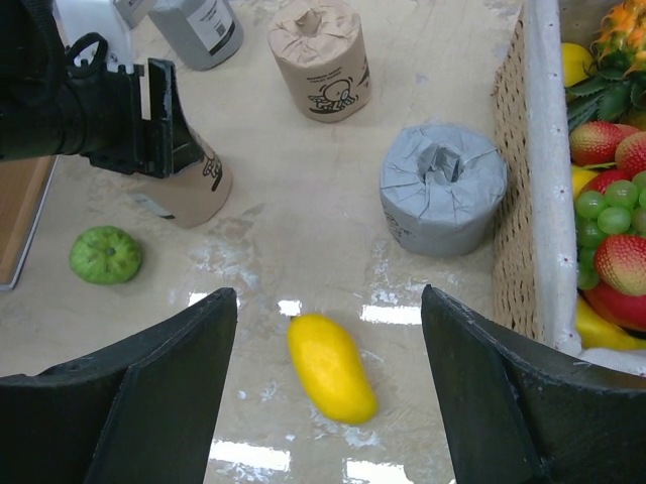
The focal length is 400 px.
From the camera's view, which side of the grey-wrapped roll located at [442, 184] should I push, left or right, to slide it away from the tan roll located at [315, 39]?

left

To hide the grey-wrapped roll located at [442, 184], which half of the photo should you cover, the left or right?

right

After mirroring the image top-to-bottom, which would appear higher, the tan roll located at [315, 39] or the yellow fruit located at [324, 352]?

the yellow fruit

